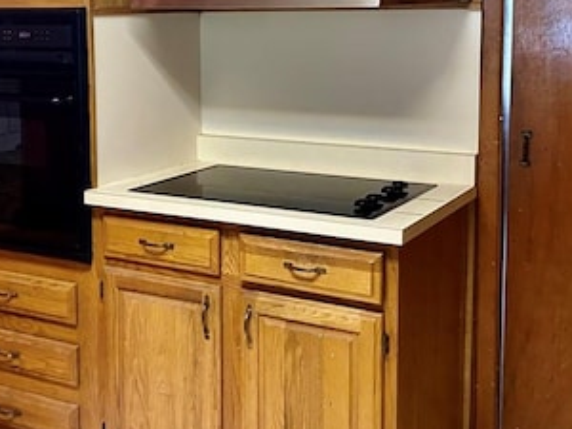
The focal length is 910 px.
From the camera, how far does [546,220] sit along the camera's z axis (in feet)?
9.00

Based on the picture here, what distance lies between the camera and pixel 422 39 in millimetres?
2769

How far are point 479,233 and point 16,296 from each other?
4.72 feet

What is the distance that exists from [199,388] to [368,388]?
516 mm

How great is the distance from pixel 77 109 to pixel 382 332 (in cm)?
107

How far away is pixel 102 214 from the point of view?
2.67 m

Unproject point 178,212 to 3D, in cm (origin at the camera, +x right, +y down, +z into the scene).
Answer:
(-30, -1, 252)

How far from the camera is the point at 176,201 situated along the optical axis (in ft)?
8.37

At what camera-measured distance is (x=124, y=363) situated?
2.73 meters

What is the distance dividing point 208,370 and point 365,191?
68 centimetres

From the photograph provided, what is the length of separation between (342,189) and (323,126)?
332mm

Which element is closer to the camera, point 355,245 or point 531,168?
point 355,245

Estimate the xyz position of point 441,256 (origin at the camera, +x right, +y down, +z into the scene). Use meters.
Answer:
(0.43, 0.11, 2.60)

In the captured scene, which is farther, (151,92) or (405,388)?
(151,92)

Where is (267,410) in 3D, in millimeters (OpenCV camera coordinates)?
(-53, 525, 2533)

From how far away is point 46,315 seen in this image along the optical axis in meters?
2.82

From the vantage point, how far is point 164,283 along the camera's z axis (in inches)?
103

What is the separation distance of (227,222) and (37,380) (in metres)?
0.92

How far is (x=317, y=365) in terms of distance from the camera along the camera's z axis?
7.99 ft

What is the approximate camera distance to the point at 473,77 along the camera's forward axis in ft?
8.92
